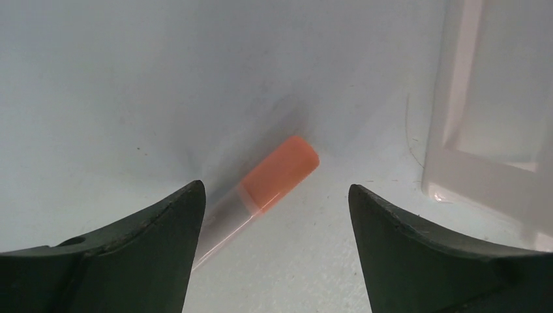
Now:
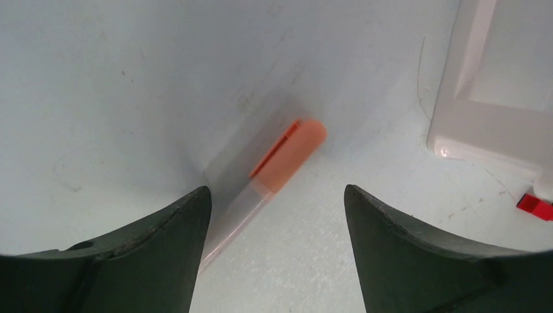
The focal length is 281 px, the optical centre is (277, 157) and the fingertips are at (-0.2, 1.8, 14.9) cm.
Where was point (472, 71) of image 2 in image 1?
[456, 123]
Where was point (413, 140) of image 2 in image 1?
[408, 185]
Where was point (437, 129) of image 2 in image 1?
[430, 174]
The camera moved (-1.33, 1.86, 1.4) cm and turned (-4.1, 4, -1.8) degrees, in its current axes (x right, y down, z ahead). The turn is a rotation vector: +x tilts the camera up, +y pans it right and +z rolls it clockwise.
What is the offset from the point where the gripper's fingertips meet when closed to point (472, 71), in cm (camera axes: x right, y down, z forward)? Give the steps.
Same point in image 1: (456, 123)
Lens distortion: small
With the camera's turn undone = (456, 123) rotated by (4.1, -4, 1.8) degrees = (432, 109)
Disparity in x = 432 - 472 = -40 px
Pixels from centre = 432 - 277 = 155 px
Depth = (focal length × move right - pixels from centre × move ahead) / disparity = (281 × (-1.33) - 155 × 1.4) / (-40) = (-373.73 - 217) / (-40) = -590.73 / (-40) = 14.8 cm
Right of the camera = (x - centre x) × depth / focal length = (472 - 277) × 14.8 / 281 = 10.3 cm
Down from the camera = (y - centre y) × depth / focal length = (71 - 157) × 14.8 / 281 = -4.5 cm
Offset = (right, down, depth) - fingertips = (10.3, -4.5, 14.8) - (-0.2, 1.8, 14.9) = (10.5, -6.3, -0.1) cm
Is that point where the fingertips would close? no
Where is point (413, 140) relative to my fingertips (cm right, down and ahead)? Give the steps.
Same point in image 1: (408, 185)
Lens distortion: small
With the camera's turn undone = (408, 185) rotated by (4.1, -4, 1.8) degrees = (384, 168)
Disparity in x = 384 - 413 = -29 px
Pixels from centre = 384 - 277 = 107 px
Depth = (focal length × move right - pixels from centre × move ahead) / disparity = (281 × (-1.33) - 107 × 1.4) / (-29) = (-373.73 - 149.8) / (-29) = -523.53 / (-29) = 18.1 cm
Right of the camera = (x - centre x) × depth / focal length = (413 - 277) × 18.1 / 281 = 8.8 cm
Down from the camera = (y - centre y) × depth / focal length = (140 - 157) × 18.1 / 281 = -1.1 cm
Offset = (right, down, depth) - fingertips = (8.8, -1.1, 18.1) - (-0.2, 1.8, 14.9) = (9.0, -2.9, 3.2) cm
Is that point where the fingertips would close? no
